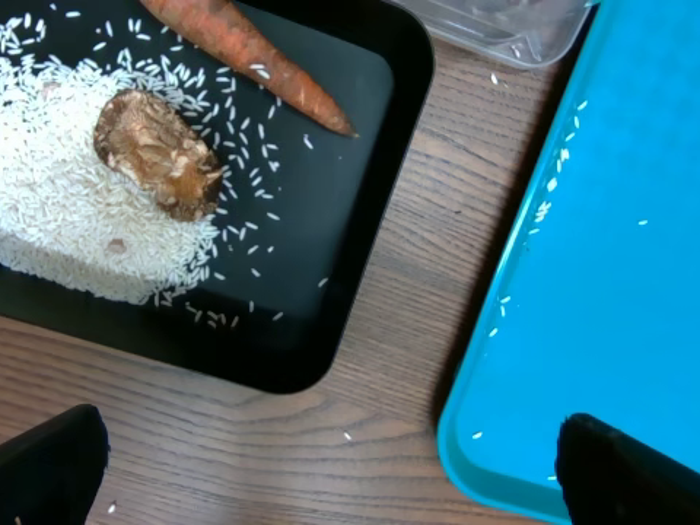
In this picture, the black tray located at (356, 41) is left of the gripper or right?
right
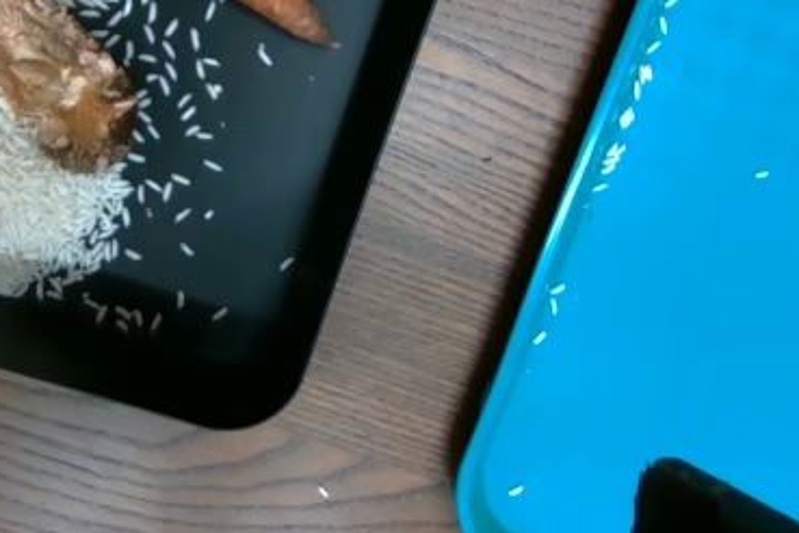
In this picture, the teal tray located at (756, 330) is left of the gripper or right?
right
